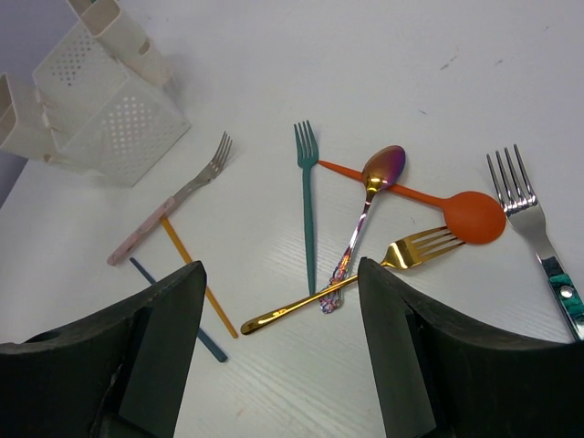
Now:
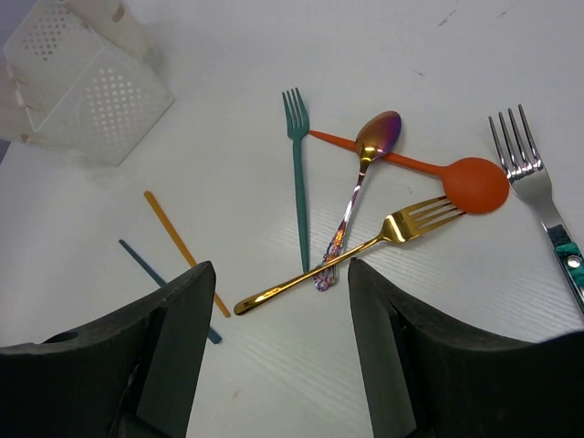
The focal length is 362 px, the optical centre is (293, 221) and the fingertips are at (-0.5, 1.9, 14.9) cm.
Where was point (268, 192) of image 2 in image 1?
[277, 217]
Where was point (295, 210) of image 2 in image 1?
[303, 234]
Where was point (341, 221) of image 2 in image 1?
[347, 247]
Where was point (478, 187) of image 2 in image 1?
[477, 219]
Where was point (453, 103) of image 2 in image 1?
[454, 141]
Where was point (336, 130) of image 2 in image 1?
[343, 161]
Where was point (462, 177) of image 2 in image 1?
[462, 209]
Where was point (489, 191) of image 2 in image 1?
[487, 223]
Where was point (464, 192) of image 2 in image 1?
[463, 223]
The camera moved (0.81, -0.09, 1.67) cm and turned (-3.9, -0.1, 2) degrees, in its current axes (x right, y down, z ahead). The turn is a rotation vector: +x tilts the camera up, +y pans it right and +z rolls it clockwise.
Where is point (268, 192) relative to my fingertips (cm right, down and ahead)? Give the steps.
In image 1: (277, 217)
Lens distortion: small
Corrected for the turn = (277, 217) rotated by (3.9, 0.1, -2) degrees = (277, 193)
Disparity in x = 277 - 268 = 9 px, too small to triangulate
Depth ≈ 34.5 cm
Right of the camera = (x - centre x) · depth / focal length = (268 - 293) · 34.5 / 362 = -2.4 cm
Down from the camera = (y - centre y) · depth / focal length = (192 - 221) · 34.5 / 362 = -2.8 cm
From the fingertips = (right, down, depth) - fingertips = (-2.4, -2.8, 34.5) - (-0.5, 1.9, 14.9) = (-1.9, -4.7, 19.6) cm
Is that point where the fingertips would close? no
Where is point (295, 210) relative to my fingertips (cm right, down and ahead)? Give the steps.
In image 1: (303, 234)
Lens distortion: small
Corrected for the turn = (303, 234) rotated by (3.9, 0.1, -2) degrees = (304, 209)
Disparity in x = 304 - 295 = 9 px, too small to triangulate
Depth ≈ 32.7 cm
Right of the camera = (x - centre x) · depth / focal length = (295 - 293) · 32.7 / 362 = 0.2 cm
Down from the camera = (y - centre y) · depth / focal length = (210 - 221) · 32.7 / 362 = -1.0 cm
From the fingertips = (right, down, depth) - fingertips = (0.2, -1.0, 32.7) - (-0.5, 1.9, 14.9) = (0.7, -2.9, 17.8) cm
Is that point where the fingertips would close? no
